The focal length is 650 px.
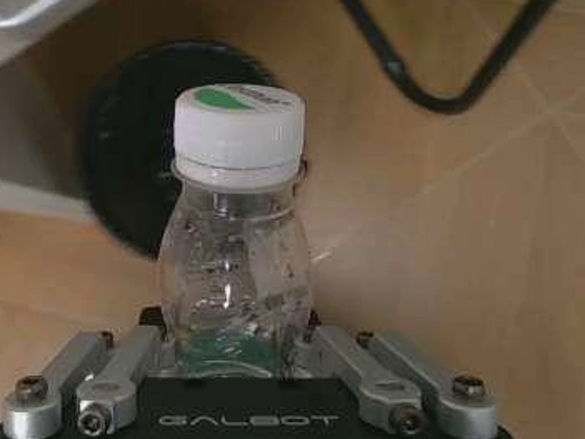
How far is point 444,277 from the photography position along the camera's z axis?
0.96 meters

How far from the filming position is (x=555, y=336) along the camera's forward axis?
37.28 inches

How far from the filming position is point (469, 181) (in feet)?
3.16

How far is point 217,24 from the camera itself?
96.9 centimetres

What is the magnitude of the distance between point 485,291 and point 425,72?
0.32m

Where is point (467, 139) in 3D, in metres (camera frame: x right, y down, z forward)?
(0.246, -0.116, 0.970)

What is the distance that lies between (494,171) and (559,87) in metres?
0.15

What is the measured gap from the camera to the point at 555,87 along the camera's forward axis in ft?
3.22

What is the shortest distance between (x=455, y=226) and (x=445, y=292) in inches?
3.70

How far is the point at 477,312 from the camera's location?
95.3cm

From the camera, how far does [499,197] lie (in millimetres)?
962

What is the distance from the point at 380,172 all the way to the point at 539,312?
0.28 m

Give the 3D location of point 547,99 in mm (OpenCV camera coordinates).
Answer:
(359, -173, 980)

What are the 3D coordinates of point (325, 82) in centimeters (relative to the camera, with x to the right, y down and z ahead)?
(4.8, -20.3, 97.1)

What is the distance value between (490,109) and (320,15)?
281 millimetres

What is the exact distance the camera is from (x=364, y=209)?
3.156 feet

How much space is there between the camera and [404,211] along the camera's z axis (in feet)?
3.15

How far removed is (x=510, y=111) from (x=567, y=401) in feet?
1.31
